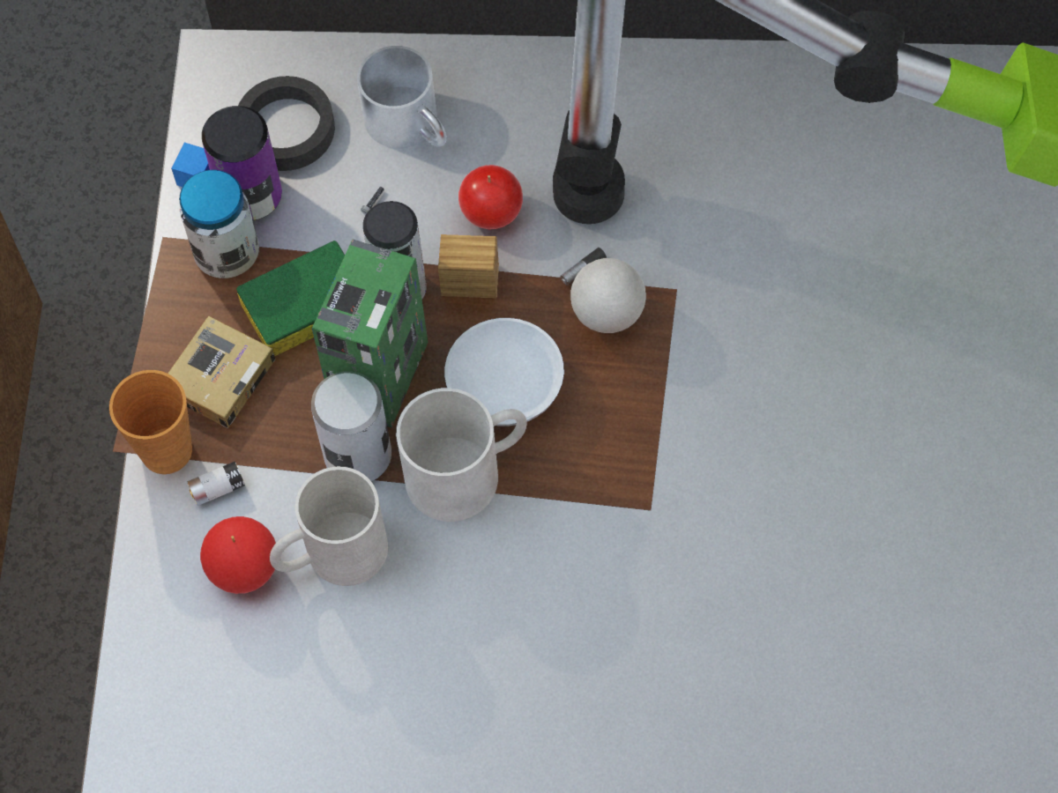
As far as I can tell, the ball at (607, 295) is 7.4ft from the camera.
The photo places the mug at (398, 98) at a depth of 8.0ft.
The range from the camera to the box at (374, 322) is 7.0ft.
